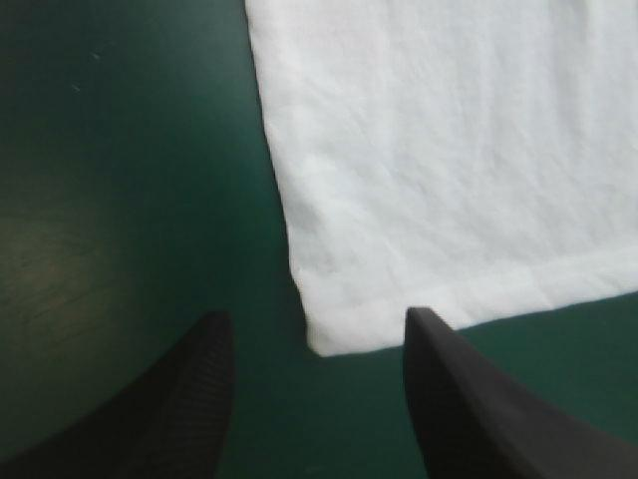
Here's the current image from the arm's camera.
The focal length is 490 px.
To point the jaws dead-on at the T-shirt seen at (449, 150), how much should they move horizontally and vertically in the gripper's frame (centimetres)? 5.2cm right / 2.7cm up.
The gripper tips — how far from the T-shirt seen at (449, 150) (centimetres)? 10.6cm.
